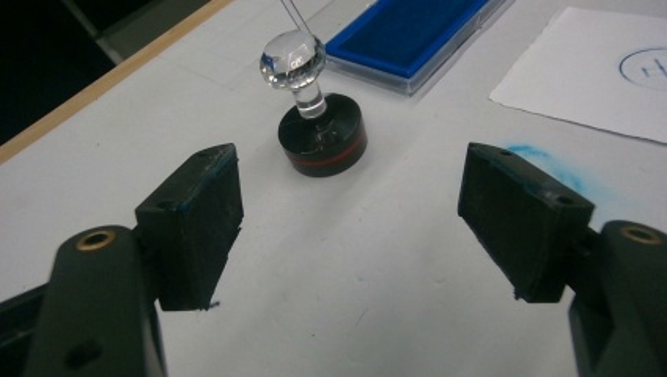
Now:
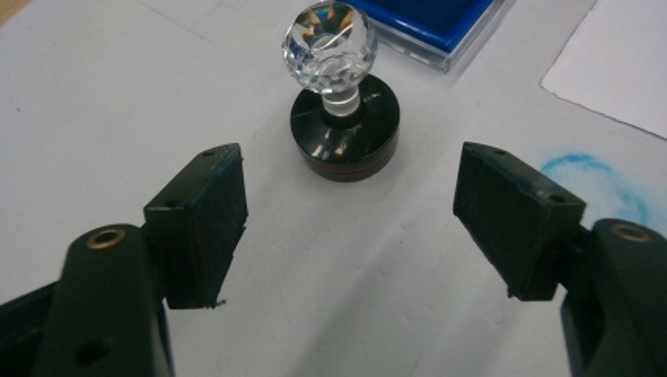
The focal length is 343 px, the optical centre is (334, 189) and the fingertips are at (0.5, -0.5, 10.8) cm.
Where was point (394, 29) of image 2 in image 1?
[366, 66]
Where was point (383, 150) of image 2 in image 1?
[348, 144]
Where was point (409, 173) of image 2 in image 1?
[373, 168]
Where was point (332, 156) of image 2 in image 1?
[307, 150]
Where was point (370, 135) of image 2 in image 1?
[336, 133]
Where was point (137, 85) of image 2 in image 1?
[179, 123]
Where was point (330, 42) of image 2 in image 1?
[292, 53]
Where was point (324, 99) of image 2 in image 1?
[299, 109]
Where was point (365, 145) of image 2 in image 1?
[333, 141]
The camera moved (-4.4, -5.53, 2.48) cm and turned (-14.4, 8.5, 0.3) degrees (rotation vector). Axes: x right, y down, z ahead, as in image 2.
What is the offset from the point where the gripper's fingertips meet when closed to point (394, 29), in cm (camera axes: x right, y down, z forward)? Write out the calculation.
Match in image 1: (366, 66)
Lens distortion: small
With the camera's turn undone = (366, 66) rotated by (14.4, -8.5, -0.3) degrees = (315, -43)
Parallax in x = 315 - 394 = -79 px
Pixels from centre = 315 - 334 = -19 px
Depth = (focal length * move right - pixels from centre * move ahead) / parallax = (343 * (-4.4) - (-19) * 2.48) / (-79) = (-1509.2 - (-47.12)) / (-79) = -1462.08 / (-79) = 18.5 cm
Right of the camera = (x - centre x) * depth / focal length = (394 - 334) * 18.5 / 343 = 3.2 cm
Down from the camera = (y - centre y) * depth / focal length = (29 - 189) * 18.5 / 343 = -8.6 cm
Offset = (right, down, depth) - fingertips = (3.2, -8.6, 18.5) - (0.5, -0.5, 10.8) = (2.7, -8.1, 7.7) cm
Between the fingers? no
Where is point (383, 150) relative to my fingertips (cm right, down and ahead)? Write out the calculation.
Match in image 1: (348, 144)
Lens distortion: small
With the camera's turn undone = (348, 144) rotated by (14.4, -8.5, -0.3) degrees = (295, 51)
Parallax in y = 51 - 150 = -99 px
Pixels from centre = 51 - 189 = -138 px
Depth = (focal length * move down - pixels from centre * move ahead) / parallax = (343 * (-5.53) - (-138) * 2.48) / (-99) = (-1896.79 - (-342.24)) / (-99) = -1554.55 / (-99) = 15.7 cm
Right of the camera = (x - centre x) * depth / focal length = (383 - 334) * 15.7 / 343 = 2.2 cm
Down from the camera = (y - centre y) * depth / focal length = (150 - 189) * 15.7 / 343 = -1.8 cm
Offset = (right, down, depth) - fingertips = (2.2, -1.8, 15.7) - (0.5, -0.5, 10.8) = (1.7, -1.3, 4.9) cm
Between the fingers? no
